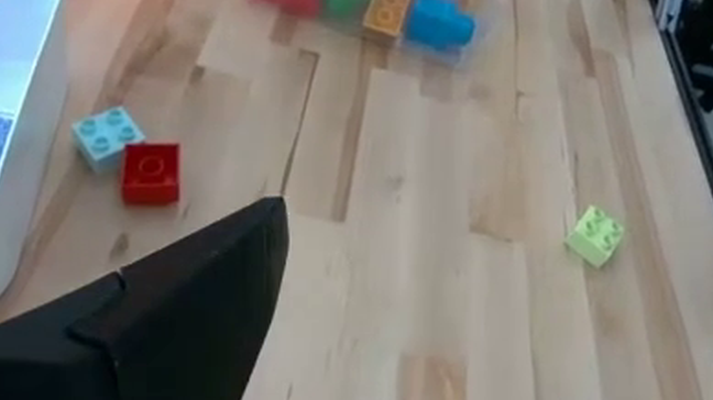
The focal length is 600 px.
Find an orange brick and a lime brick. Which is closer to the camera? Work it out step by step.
Orange brick: at (389, 6), depth ≈ 50.6 cm
Lime brick: at (596, 235), depth ≈ 43.5 cm
Comparison: 43.5 < 50.6
Closer to the camera: lime brick
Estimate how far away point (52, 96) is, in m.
0.36
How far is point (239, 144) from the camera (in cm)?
41.5
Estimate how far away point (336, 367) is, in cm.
33.9
